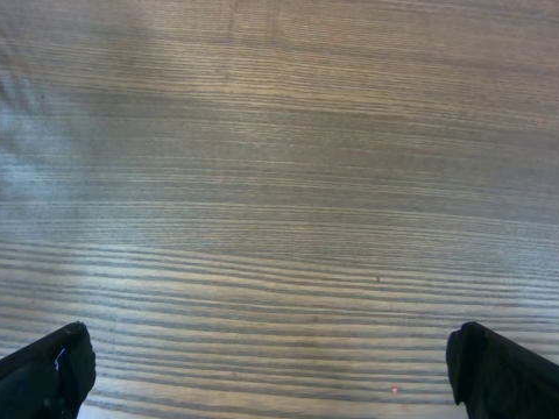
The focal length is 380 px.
the spot at 190,213 observed depth: 0.282m
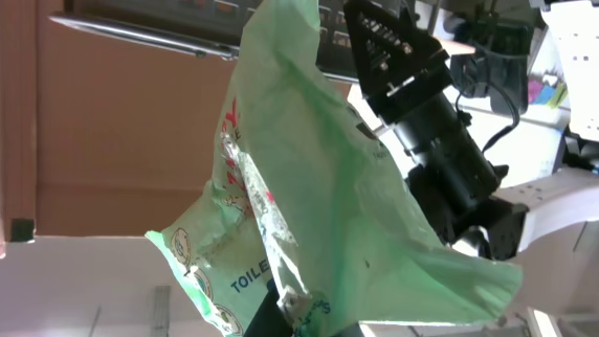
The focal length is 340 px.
the spot at 72,273 observed depth: 2.104m
